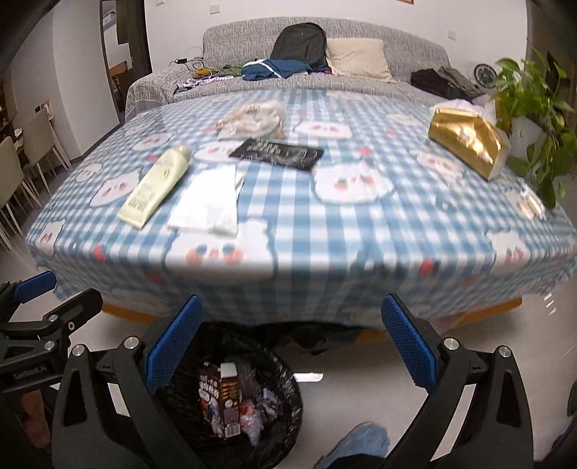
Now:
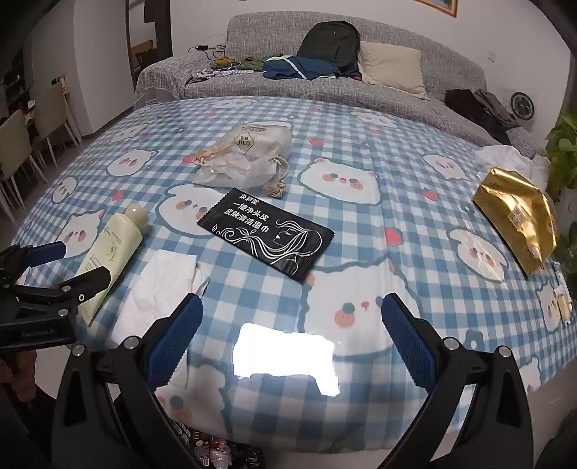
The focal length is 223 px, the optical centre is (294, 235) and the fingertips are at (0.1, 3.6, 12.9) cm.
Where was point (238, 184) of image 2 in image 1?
[252, 134]
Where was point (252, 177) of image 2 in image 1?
[263, 127]
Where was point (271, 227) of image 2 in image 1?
[281, 150]
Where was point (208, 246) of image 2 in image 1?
[240, 164]
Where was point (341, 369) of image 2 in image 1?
[346, 210]
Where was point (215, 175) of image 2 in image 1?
[235, 131]
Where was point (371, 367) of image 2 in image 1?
[368, 208]
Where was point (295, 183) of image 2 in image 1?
[292, 132]
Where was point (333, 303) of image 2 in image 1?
[331, 180]
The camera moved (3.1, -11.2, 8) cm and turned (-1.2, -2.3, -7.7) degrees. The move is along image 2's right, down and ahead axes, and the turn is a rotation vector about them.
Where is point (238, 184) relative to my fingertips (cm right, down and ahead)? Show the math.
Match in image 1: (252, 134)
Lens distortion: too large to triangulate
Estimated depth ≈ 23.2 cm
Right of the camera ≈ -6.0 cm
Down from the camera ≈ -5.5 cm
Offset = (right, down, depth) − fingertips = (-6.0, -5.5, 23.2) − (0.1, 3.6, 12.9) = (-6.1, -9.1, 10.3) cm
Between the fingers? no
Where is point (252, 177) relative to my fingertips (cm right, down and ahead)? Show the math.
Match in image 1: (263, 127)
Lens distortion: too large to triangulate
Estimated depth ≈ 22.6 cm
Right of the camera = (x − centre x) × depth ÷ focal length = (252 − 294) × 22.6 ÷ 223 = -4.3 cm
Down from the camera = (y − centre y) × depth ÷ focal length = (177 − 235) × 22.6 ÷ 223 = -5.9 cm
Offset = (right, down, depth) − fingertips = (-4.3, -5.9, 22.6) − (0.1, 3.6, 12.9) = (-4.4, -9.5, 9.7) cm
Between the fingers? no
